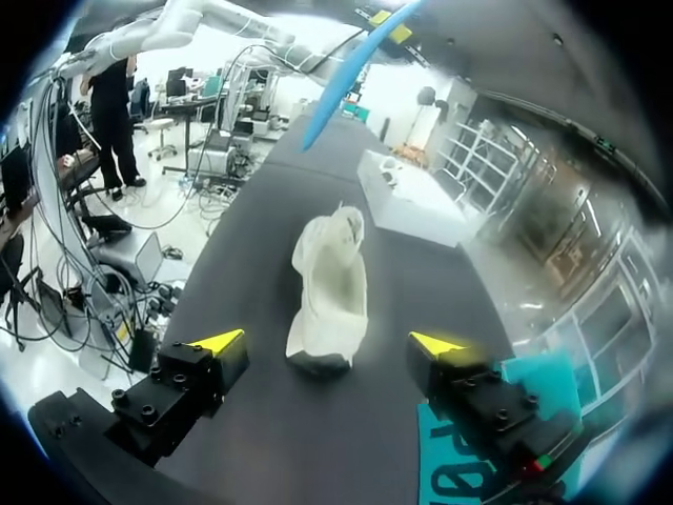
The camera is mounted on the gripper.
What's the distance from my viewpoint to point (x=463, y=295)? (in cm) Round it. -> About 47 cm.
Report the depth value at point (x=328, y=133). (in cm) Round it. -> About 125 cm.
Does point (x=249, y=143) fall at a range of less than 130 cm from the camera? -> No.
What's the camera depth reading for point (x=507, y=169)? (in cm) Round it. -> About 277 cm.
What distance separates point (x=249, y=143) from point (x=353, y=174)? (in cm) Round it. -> About 198 cm.
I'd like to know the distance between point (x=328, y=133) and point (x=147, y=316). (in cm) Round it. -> About 143 cm.
